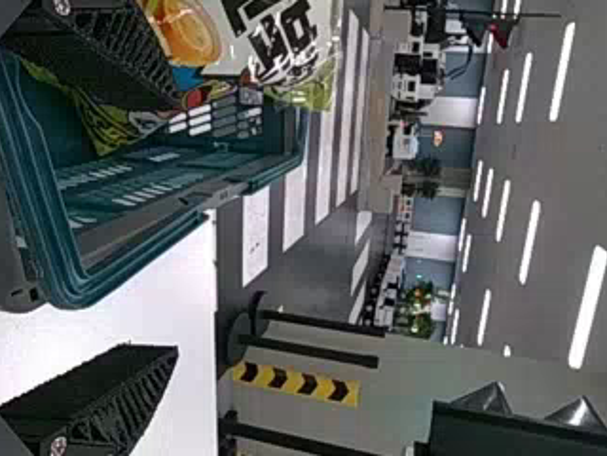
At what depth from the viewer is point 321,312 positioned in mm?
4534

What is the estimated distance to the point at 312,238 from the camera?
3.779 m

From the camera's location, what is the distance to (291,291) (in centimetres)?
338.7

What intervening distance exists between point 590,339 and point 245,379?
3379mm

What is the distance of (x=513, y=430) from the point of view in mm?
1493

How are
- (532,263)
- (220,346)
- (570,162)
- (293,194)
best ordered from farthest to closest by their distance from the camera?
(532,263) > (570,162) > (293,194) > (220,346)

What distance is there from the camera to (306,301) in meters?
3.893

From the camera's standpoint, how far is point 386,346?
2934 millimetres

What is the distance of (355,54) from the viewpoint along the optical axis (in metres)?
4.359

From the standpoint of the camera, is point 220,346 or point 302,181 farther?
point 302,181

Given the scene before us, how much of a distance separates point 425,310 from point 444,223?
3381mm

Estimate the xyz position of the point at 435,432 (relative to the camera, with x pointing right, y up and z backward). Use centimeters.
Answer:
(51.7, -80.0, -157.3)

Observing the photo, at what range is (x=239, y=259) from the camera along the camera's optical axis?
239.0 centimetres

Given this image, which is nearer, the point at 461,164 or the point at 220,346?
the point at 220,346

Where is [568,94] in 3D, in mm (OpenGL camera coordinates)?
(3807, 1931, -5618)

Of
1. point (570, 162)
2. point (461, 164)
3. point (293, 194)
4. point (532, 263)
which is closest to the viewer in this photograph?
point (293, 194)

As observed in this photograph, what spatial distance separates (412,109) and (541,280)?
16.426ft

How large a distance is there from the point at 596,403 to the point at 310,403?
1726 mm

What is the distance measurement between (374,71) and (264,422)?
4588mm

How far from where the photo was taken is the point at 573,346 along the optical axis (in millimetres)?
4107

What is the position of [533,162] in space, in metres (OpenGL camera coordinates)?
(4.137, 1.179, -7.077)

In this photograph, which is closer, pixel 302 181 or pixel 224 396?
pixel 224 396

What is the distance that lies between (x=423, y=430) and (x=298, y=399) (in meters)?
0.761
